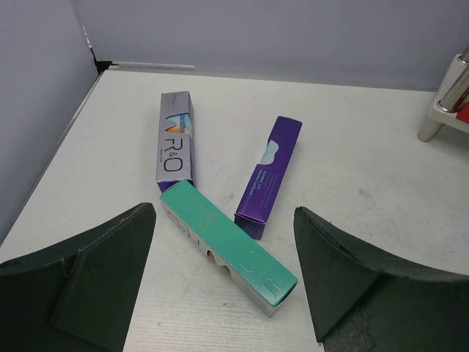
Tip to tip, the teal carton at (266, 281) measures about 184 mm.
Depth-wise, of the purple carton at (256, 204) and the teal carton at (266, 281), the nearer is the teal carton.
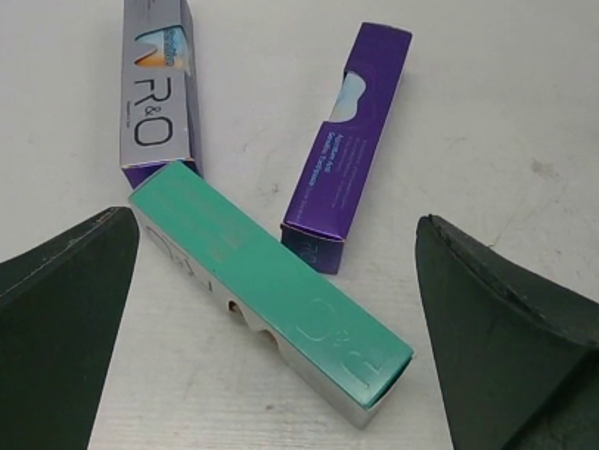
Depth-wise, of the teal carton at (350, 359) and the purple carton at (317, 220), the nearer is the teal carton.
